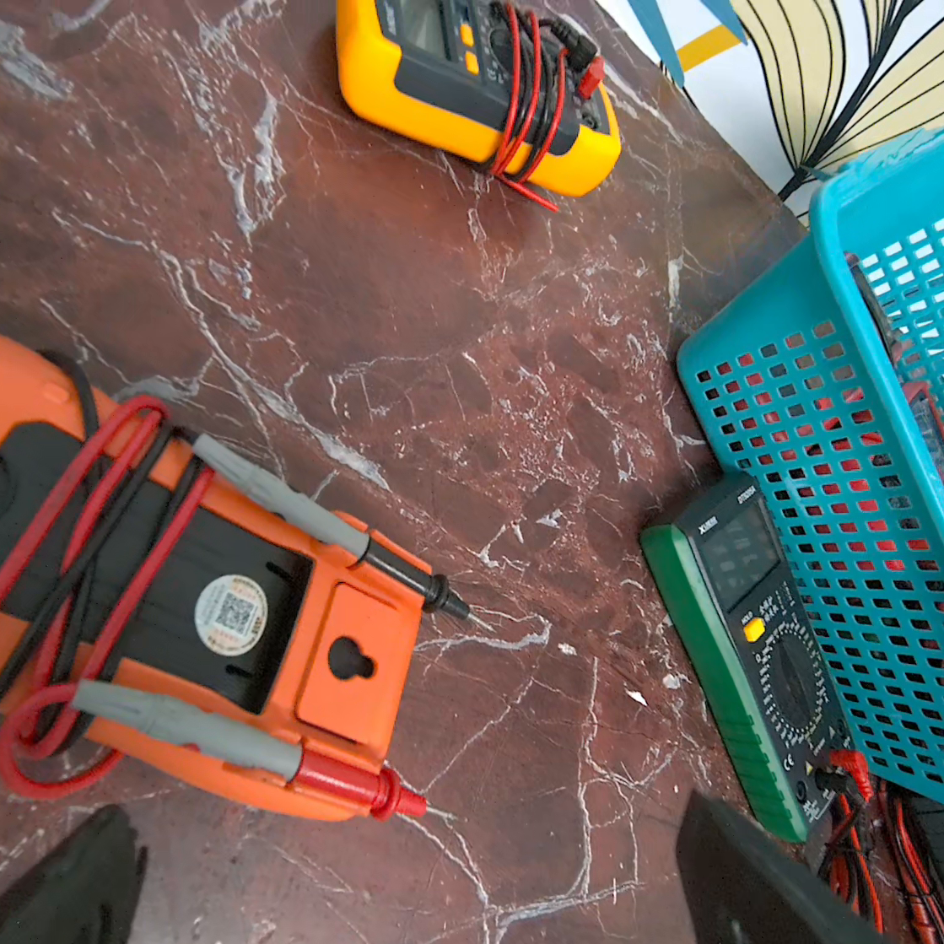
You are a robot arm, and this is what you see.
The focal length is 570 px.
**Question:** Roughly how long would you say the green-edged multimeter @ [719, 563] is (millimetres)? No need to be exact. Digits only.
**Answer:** 167

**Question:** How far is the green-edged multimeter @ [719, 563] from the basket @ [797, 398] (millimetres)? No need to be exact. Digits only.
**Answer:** 87

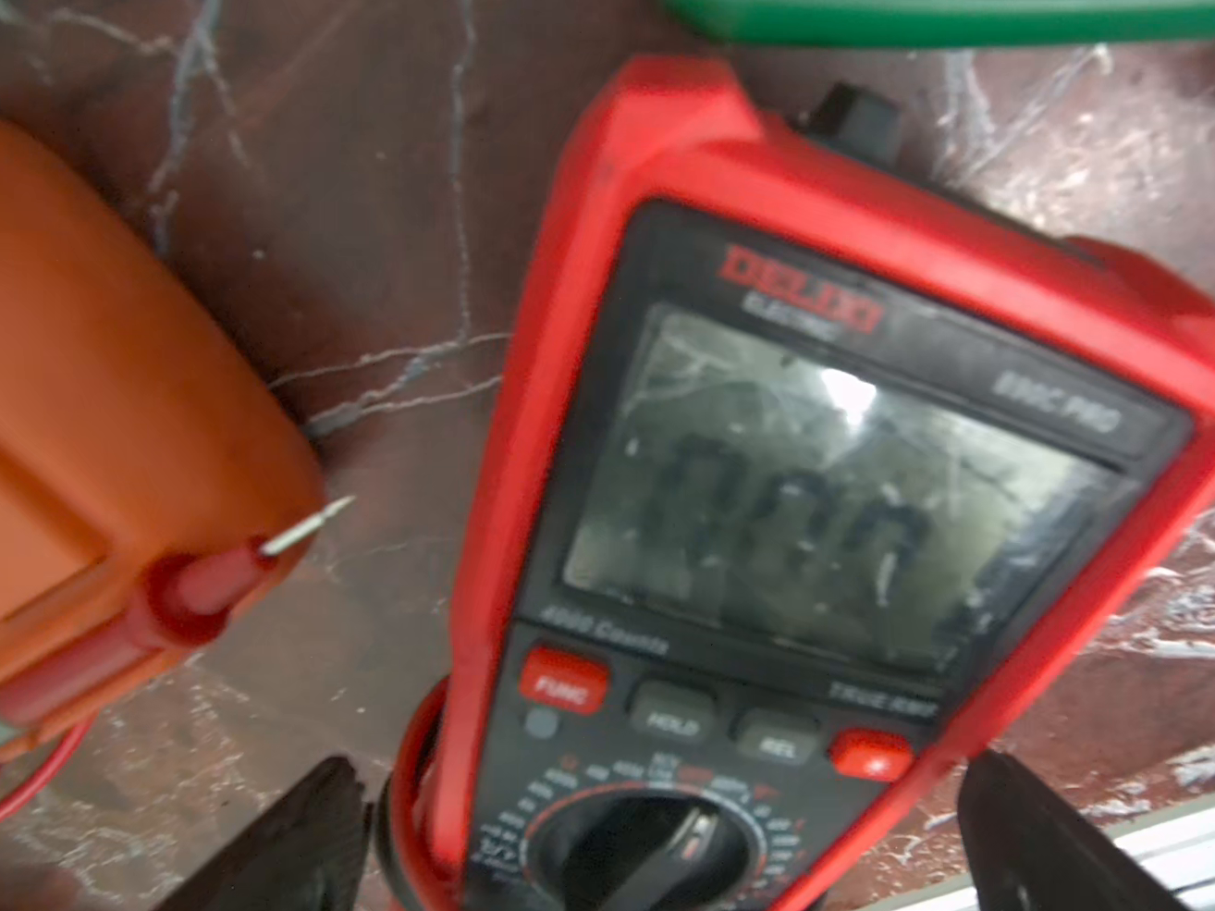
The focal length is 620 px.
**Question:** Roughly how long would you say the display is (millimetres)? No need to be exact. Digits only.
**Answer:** 52

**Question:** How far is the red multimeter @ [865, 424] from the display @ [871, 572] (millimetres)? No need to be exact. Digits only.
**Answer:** 18

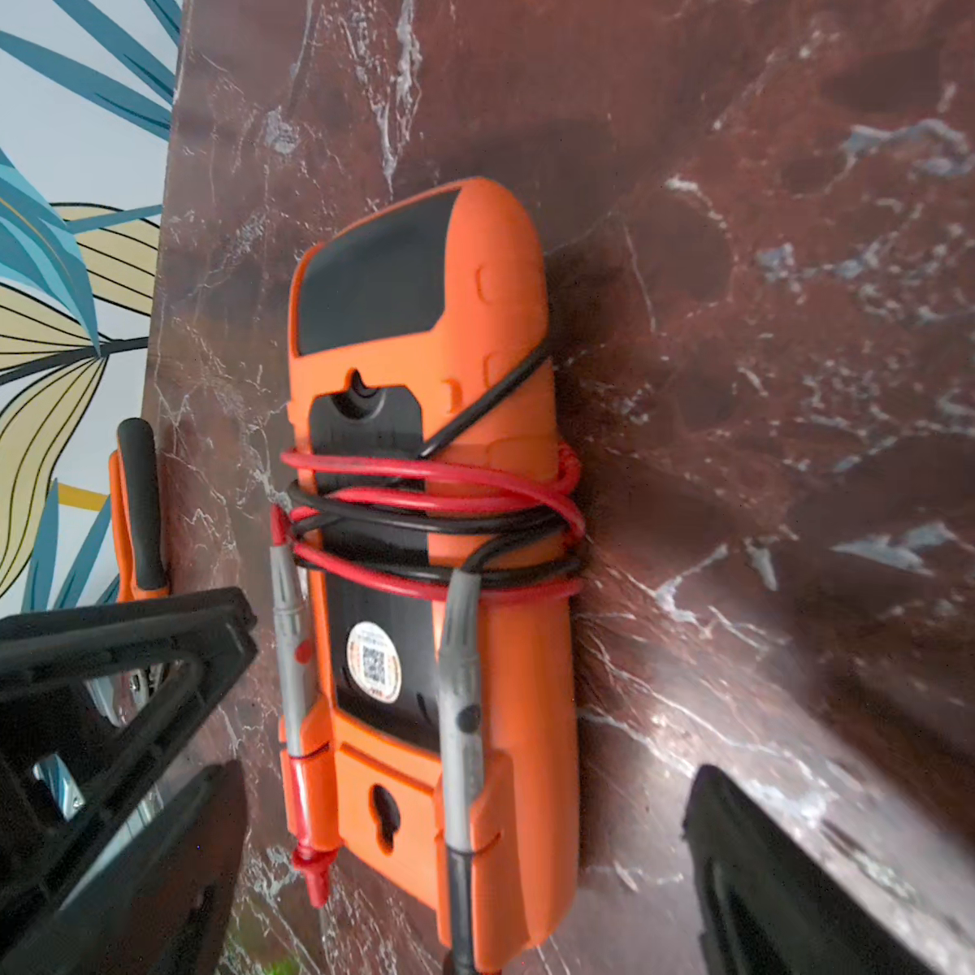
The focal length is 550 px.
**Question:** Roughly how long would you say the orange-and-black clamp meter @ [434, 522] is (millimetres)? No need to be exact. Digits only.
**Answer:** 157

